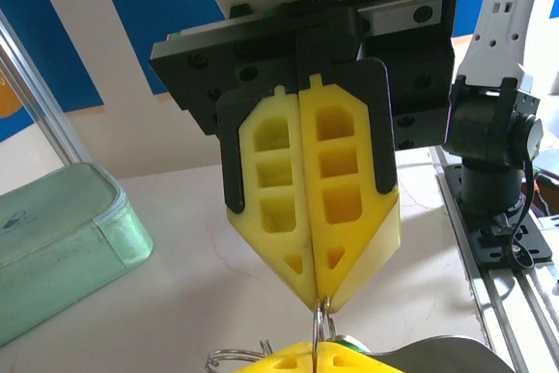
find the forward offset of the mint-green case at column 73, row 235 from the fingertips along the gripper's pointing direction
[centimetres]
31.9cm
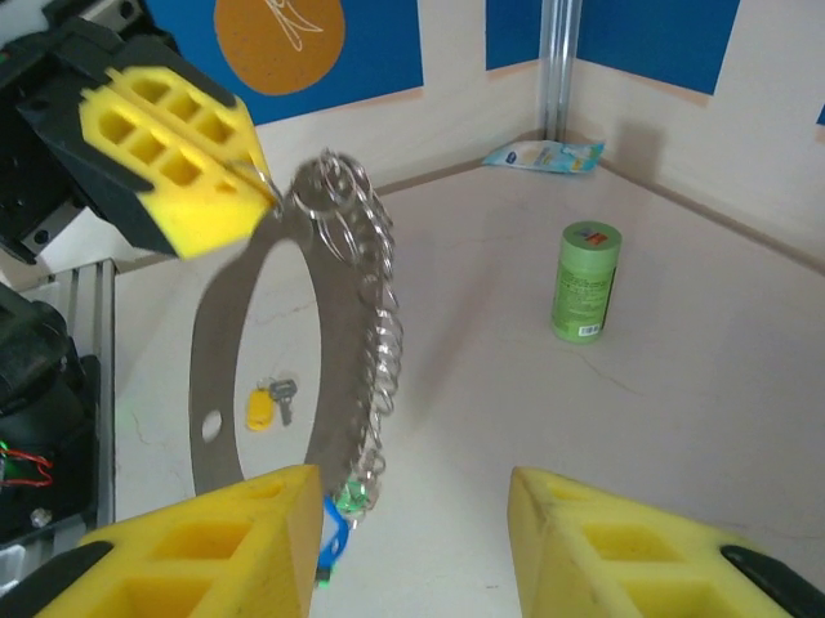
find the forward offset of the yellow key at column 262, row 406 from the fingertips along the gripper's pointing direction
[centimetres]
29.4cm
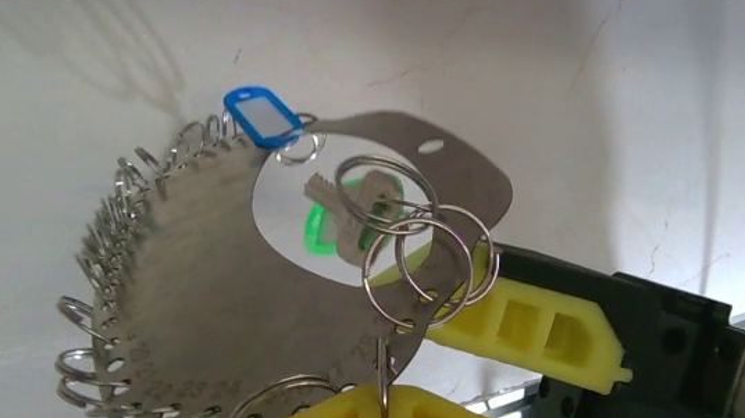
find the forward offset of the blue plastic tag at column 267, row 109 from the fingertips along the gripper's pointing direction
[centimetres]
19.3cm
